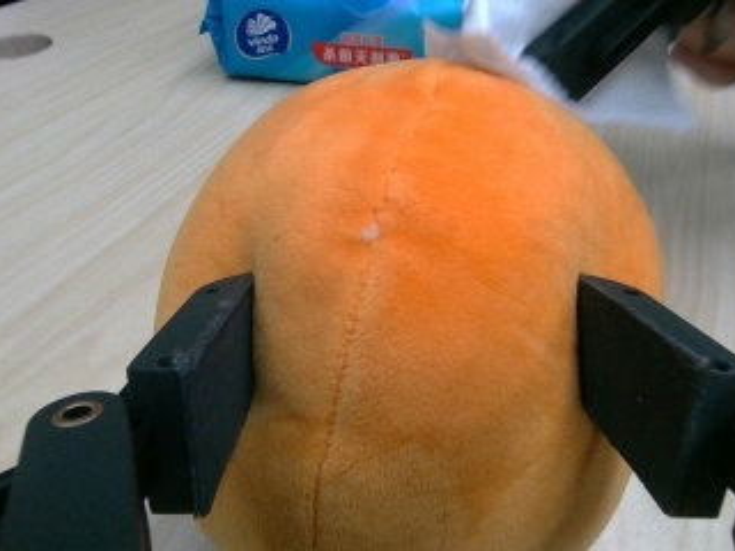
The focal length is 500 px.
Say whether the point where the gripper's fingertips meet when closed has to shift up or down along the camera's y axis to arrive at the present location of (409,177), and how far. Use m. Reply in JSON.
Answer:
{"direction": "up", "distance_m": 0.024}

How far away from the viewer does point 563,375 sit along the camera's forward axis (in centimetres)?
8.3

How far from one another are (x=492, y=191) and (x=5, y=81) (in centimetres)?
37.2

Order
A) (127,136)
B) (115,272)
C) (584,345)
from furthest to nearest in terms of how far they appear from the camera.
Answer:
1. (127,136)
2. (115,272)
3. (584,345)

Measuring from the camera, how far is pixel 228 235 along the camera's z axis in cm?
9.3

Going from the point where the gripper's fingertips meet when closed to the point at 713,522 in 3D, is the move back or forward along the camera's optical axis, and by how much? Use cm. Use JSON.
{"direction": "forward", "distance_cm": 2.5}

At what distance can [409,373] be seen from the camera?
0.075 m

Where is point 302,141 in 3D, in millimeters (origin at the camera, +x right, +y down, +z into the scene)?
(-12, -25, 92)

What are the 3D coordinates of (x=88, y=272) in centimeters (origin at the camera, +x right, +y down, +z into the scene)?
(-11.4, -0.1, 20.4)

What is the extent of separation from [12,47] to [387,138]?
1.353ft

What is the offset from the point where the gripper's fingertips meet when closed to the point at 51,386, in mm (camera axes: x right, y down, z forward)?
(-115, 30, 52)

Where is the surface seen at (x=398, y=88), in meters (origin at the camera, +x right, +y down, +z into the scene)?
(0.006, -0.037, 0.098)

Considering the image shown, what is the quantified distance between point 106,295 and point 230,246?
0.129 meters

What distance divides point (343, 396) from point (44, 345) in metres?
0.150

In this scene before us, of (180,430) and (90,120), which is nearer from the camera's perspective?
(180,430)

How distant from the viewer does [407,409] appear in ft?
0.244

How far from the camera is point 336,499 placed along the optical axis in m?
0.075

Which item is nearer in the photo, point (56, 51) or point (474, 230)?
point (474, 230)

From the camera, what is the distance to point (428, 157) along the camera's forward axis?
0.281ft

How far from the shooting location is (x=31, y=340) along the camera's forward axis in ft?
0.585

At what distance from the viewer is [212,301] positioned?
0.079 m

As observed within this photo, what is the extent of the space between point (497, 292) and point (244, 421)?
4.6cm

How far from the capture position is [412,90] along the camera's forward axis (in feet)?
0.318

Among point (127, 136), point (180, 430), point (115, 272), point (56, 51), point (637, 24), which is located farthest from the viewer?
point (56, 51)

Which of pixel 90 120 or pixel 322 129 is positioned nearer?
pixel 322 129

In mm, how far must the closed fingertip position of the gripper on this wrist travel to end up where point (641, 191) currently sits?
197
